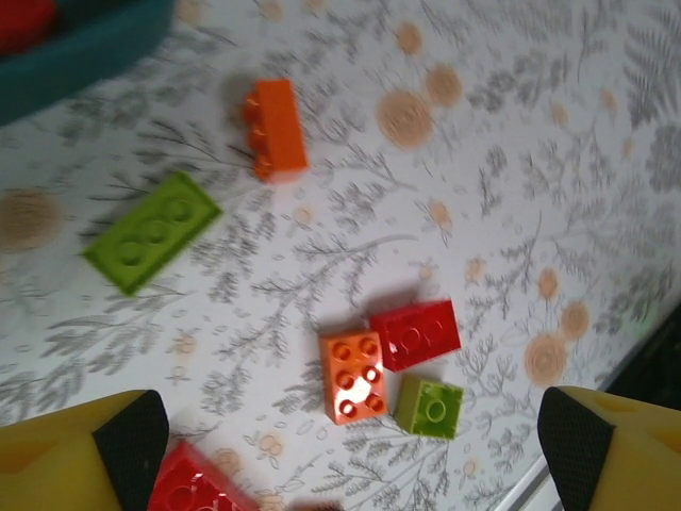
Which is it in the photo: is the orange brick at 275,129 to the left or to the right of the flat green brick at 152,230?
Right.

Based on the image, should the gripper go left or right to approach the red brick at 416,333?
Right.

